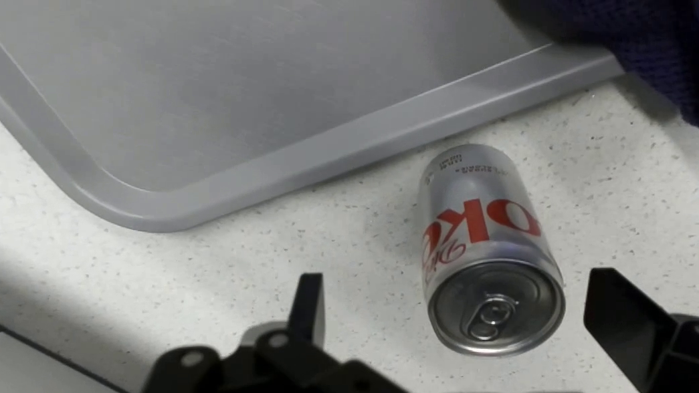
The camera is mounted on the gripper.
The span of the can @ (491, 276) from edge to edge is 51 mm.
